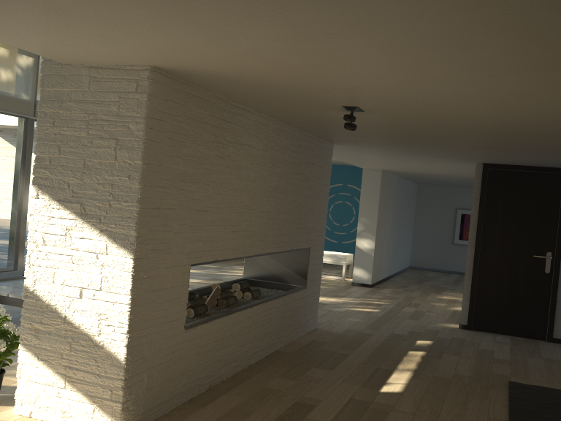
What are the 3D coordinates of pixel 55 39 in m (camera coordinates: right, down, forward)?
(-1.01, -0.77, 2.89)

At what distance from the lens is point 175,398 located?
12.9 ft

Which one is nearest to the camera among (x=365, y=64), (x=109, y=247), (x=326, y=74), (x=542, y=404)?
(x=365, y=64)

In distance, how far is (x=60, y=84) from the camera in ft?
11.5

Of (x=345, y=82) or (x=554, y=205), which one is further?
(x=554, y=205)

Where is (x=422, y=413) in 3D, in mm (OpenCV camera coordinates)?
(941, 1344, 4300)

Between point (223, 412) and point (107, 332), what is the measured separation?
38.7 inches

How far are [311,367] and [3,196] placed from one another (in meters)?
4.83

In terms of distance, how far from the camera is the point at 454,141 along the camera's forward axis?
558 cm

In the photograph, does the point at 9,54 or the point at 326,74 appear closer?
the point at 326,74

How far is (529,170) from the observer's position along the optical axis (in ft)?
24.2

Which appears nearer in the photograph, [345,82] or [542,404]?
[345,82]

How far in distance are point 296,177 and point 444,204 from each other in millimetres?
9686

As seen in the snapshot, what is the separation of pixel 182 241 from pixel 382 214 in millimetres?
7612

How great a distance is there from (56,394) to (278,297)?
97.2 inches

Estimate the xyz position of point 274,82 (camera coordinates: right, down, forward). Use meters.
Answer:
(-0.03, -0.69, 3.49)

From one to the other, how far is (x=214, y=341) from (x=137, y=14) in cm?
259

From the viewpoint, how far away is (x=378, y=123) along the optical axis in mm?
4813

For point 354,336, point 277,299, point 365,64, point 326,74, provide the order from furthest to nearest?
1. point 354,336
2. point 277,299
3. point 326,74
4. point 365,64

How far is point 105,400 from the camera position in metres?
3.38

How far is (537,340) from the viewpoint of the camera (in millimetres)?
7367

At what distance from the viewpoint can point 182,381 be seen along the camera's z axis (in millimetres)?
4009

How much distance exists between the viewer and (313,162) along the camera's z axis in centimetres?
621
